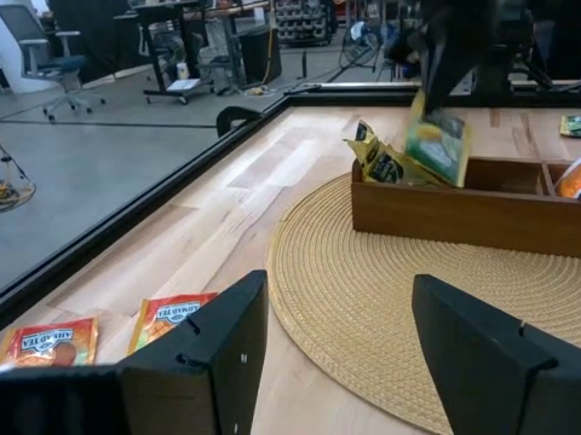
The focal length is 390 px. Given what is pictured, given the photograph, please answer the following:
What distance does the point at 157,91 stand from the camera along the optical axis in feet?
13.311

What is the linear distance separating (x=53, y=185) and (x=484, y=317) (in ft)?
10.294

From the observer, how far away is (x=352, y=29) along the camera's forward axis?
14.591 ft

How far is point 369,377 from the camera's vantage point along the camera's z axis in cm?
22.8

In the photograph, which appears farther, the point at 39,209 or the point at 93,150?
the point at 93,150

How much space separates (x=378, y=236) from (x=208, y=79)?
13.836 ft

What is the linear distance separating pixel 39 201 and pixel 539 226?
2886 millimetres

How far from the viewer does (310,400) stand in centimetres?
22.1

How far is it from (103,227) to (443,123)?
1.091ft

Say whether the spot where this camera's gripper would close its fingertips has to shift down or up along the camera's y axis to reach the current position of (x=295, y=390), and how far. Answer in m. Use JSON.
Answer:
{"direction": "down", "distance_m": 0.082}

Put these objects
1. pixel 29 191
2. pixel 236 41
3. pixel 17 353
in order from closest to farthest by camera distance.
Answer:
pixel 17 353, pixel 29 191, pixel 236 41

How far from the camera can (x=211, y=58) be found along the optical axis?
13.861 feet

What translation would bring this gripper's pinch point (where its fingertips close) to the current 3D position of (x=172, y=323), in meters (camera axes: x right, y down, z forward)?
(-0.099, 0.055, 0.172)

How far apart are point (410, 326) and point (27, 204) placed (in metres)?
2.861

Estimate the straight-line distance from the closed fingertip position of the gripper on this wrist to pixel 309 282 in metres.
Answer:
0.202

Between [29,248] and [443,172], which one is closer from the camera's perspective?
[443,172]

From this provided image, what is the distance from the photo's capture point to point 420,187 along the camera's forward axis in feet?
1.048

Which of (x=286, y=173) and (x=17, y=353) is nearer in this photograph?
(x=17, y=353)

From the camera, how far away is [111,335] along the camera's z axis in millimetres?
288

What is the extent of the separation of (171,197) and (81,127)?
393.1 centimetres

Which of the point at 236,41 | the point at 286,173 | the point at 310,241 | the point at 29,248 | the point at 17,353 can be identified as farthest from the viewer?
the point at 236,41

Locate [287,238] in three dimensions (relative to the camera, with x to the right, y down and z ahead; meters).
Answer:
(-0.002, 0.020, 0.363)

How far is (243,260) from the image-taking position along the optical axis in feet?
1.124

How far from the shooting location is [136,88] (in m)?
4.835

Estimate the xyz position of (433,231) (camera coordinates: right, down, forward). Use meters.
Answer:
(0.124, 0.012, 0.333)

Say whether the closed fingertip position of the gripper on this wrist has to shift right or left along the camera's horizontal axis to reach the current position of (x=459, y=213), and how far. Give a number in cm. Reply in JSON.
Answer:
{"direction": "right", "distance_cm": 12.4}

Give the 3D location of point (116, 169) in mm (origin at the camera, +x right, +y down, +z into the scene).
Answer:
(-1220, -336, 2818)
